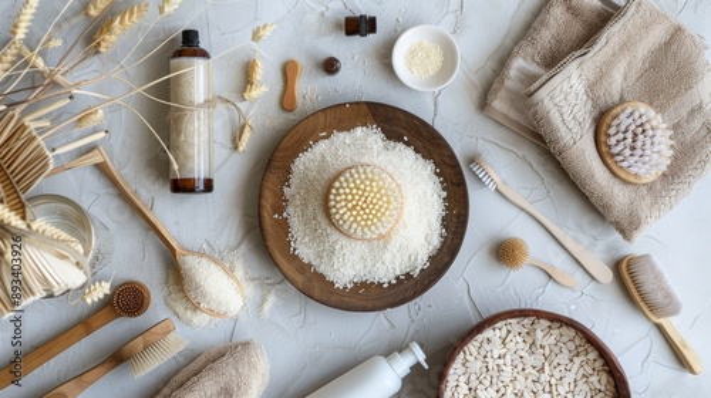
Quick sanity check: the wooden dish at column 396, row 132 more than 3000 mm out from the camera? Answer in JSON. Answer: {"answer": false}
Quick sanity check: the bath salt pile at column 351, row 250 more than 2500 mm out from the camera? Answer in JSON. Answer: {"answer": false}
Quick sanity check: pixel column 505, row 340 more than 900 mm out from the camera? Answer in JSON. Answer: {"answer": true}
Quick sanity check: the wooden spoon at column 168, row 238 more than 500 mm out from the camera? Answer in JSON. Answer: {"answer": true}
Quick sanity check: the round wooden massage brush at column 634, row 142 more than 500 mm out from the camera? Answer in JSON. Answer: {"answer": true}
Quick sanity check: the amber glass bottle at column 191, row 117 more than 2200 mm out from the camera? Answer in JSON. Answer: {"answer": false}
